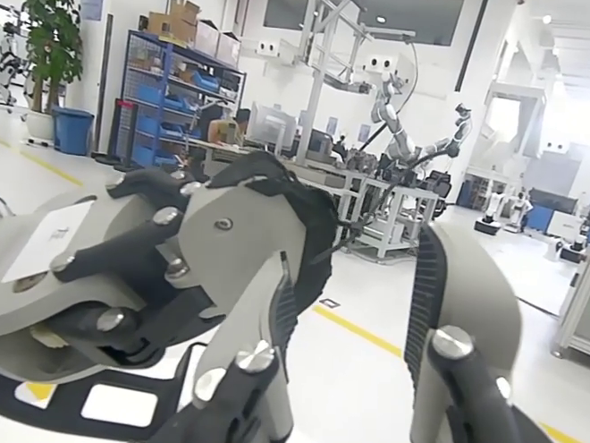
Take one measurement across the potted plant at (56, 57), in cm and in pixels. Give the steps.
Real size ≈ 50.7 cm
Endpoints: (27, 59), (81, 56)
Size in pixels = √((81 - 27)² + (59 - 56)²) = 54 px
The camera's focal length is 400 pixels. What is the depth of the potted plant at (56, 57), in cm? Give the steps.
Depth = focal length × real size / size in pixels = 400 × 50.7 / 54 = 375.6 cm
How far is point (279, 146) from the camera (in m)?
4.092
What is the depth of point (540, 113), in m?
6.427
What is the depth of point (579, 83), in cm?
635.0
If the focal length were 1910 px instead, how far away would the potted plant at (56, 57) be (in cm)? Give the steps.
Depth = focal length × real size / size in pixels = 1910 × 50.7 / 54 = 1793.3 cm
